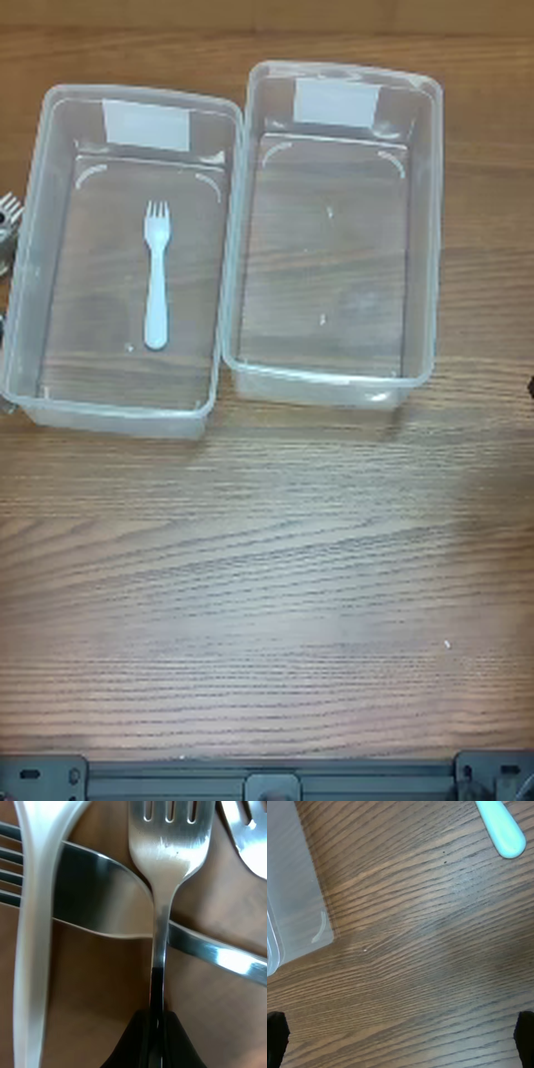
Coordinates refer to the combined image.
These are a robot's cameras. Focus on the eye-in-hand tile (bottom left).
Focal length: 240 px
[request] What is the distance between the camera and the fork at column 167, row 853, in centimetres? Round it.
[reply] Estimated at 7 centimetres.
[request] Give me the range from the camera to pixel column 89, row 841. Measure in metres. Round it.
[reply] It's about 0.08 metres away.
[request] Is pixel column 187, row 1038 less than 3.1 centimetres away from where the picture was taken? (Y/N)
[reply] N.
